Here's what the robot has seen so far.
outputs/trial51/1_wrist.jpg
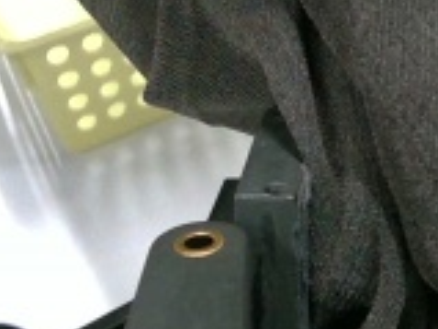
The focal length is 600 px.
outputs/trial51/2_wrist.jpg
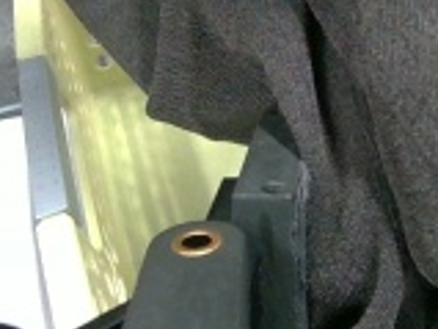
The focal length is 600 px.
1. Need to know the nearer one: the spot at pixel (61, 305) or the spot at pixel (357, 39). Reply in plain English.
For the spot at pixel (61, 305) versus the spot at pixel (357, 39), closer to the camera is the spot at pixel (357, 39).
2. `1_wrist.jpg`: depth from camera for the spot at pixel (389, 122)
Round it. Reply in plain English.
From the look of it, the spot at pixel (389, 122) is 7 cm from the camera.
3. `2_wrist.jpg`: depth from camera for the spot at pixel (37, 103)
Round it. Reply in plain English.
Seen from the camera, the spot at pixel (37, 103) lies at a depth of 24 cm.
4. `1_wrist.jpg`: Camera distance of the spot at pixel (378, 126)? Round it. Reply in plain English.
The spot at pixel (378, 126) sits 7 cm from the camera.
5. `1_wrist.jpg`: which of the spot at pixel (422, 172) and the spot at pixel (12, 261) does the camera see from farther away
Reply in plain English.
Of the spot at pixel (422, 172) and the spot at pixel (12, 261), the more remote from the camera is the spot at pixel (12, 261).
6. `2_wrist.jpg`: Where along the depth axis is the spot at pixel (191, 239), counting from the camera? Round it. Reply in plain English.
The spot at pixel (191, 239) appears at a camera distance of 8 cm.
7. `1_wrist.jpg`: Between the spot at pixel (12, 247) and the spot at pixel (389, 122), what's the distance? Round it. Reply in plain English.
Measured in 3D, the distance from the spot at pixel (12, 247) to the spot at pixel (389, 122) is 26 cm.
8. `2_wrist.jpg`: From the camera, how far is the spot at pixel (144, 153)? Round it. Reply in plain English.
From the look of it, the spot at pixel (144, 153) is 33 cm from the camera.
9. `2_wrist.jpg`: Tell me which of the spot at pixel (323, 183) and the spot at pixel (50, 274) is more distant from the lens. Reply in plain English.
Measured from the camera, the farther of the spot at pixel (323, 183) and the spot at pixel (50, 274) is the spot at pixel (50, 274).
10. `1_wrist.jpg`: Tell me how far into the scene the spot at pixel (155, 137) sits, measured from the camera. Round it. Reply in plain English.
The depth of the spot at pixel (155, 137) is 33 cm.
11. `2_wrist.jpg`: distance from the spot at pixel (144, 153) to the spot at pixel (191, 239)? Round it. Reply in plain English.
The spot at pixel (144, 153) and the spot at pixel (191, 239) sit about 25 cm from each other.
